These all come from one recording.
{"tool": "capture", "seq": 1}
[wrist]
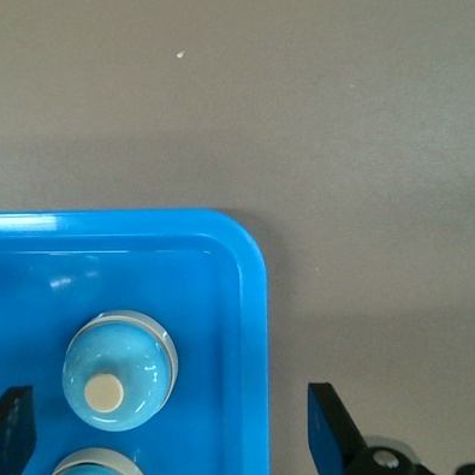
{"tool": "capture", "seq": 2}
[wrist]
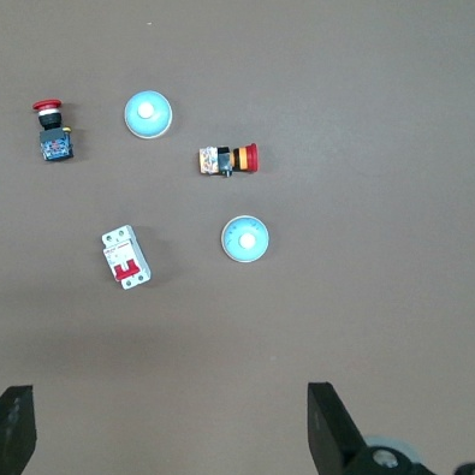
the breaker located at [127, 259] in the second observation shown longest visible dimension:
78 millimeters
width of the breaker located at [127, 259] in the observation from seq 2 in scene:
47 millimeters
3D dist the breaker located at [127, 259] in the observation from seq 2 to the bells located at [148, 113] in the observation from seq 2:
190 millimeters
